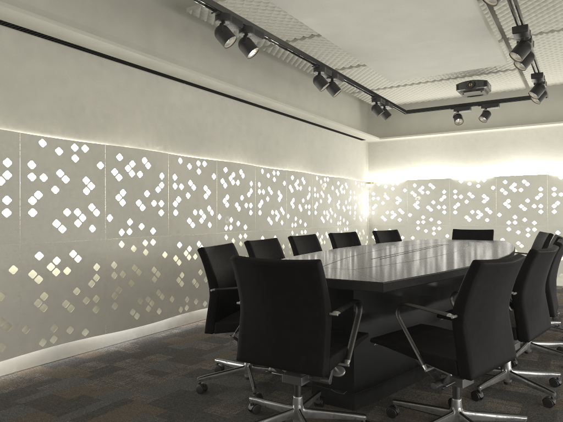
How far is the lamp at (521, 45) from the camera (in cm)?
304.5
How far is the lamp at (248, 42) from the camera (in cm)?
299.1
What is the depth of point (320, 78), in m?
3.74
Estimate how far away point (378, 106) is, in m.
4.76
